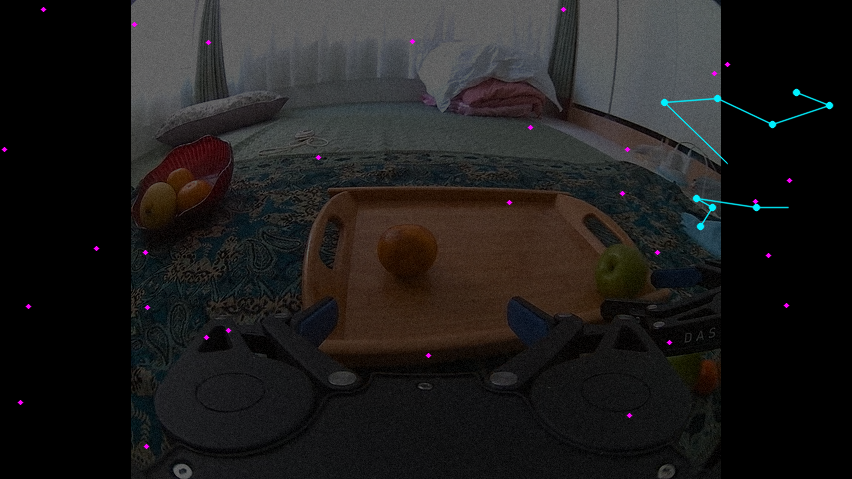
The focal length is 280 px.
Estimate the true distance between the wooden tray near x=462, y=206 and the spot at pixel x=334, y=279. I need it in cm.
The distance of the wooden tray near x=462, y=206 from the spot at pixel x=334, y=279 is about 21.4 centimetres.
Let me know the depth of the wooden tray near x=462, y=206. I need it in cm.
The distance between the camera and the wooden tray near x=462, y=206 comes out to 37.6 centimetres.
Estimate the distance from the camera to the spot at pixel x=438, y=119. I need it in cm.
From the look of it, the spot at pixel x=438, y=119 is 106.5 centimetres from the camera.
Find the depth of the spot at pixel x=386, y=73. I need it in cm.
The depth at the spot at pixel x=386, y=73 is 138.9 centimetres.
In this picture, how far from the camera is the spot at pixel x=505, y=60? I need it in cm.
The depth at the spot at pixel x=505, y=60 is 117.3 centimetres.
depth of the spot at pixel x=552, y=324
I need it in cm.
From where the picture was taken, the spot at pixel x=552, y=324 is about 9.5 centimetres away.
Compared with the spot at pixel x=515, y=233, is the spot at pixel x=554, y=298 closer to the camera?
Yes
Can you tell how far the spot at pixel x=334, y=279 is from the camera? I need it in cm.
In camera coordinates, the spot at pixel x=334, y=279 has a depth of 22.3 centimetres.
